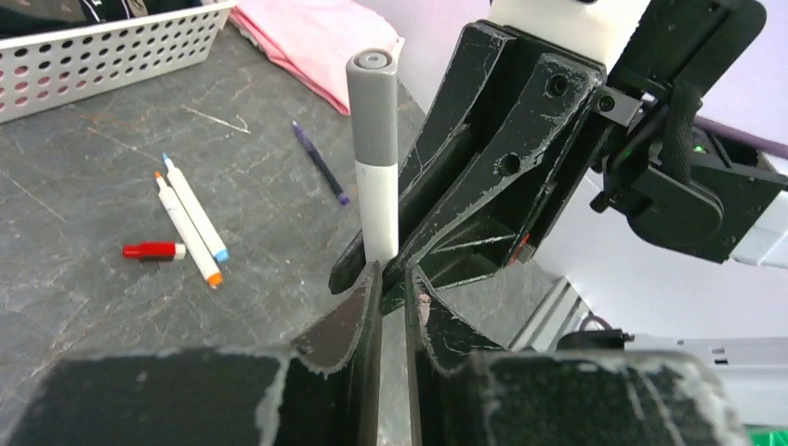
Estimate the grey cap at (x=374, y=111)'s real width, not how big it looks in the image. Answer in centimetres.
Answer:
around 1.2 cm
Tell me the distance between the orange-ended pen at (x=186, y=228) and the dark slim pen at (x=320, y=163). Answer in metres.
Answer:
around 0.178 m
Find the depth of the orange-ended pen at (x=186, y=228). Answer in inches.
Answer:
around 12.9 in
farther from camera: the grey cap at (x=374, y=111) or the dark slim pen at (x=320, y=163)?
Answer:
the dark slim pen
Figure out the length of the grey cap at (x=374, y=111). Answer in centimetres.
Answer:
around 3.2 cm
